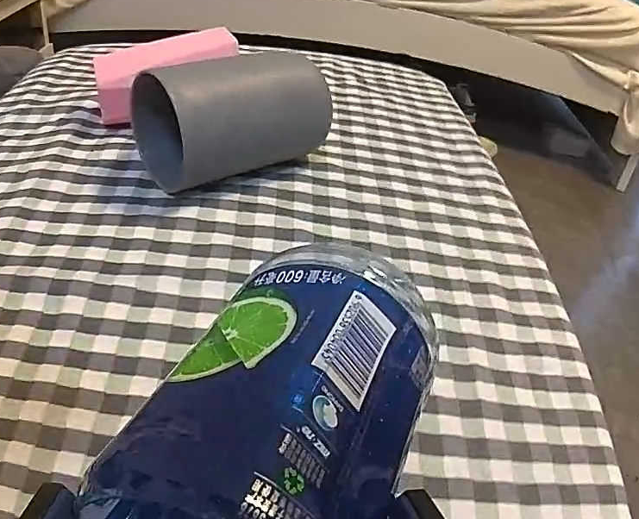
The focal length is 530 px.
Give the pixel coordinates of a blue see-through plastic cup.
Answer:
[279, 456]

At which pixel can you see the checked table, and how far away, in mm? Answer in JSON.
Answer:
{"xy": [29, 292], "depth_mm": 216}

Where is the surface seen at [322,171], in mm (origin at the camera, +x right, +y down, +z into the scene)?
(2, -54, 328)

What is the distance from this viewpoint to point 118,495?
0.271 feet

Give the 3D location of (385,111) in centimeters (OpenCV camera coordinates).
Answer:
(5.5, -12.0, 41.9)

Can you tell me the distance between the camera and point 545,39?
51.70 inches

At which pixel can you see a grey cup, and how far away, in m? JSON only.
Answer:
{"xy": [232, 133], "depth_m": 0.271}

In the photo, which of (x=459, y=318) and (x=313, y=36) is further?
(x=313, y=36)

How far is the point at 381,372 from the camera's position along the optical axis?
12.9 centimetres

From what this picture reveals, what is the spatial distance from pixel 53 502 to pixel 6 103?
0.389 meters

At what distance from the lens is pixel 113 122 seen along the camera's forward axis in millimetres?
337

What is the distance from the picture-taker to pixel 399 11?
4.300 feet

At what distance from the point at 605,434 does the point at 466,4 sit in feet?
4.449

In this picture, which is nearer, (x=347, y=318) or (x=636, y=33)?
(x=347, y=318)

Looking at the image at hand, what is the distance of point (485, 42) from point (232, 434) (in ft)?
4.884

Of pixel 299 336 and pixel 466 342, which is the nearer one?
pixel 299 336

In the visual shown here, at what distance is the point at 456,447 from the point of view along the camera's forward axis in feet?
0.627

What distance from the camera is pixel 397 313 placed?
0.484ft

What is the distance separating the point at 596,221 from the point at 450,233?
132.7 centimetres

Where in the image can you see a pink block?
[167,59]

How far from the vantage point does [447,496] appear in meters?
0.175
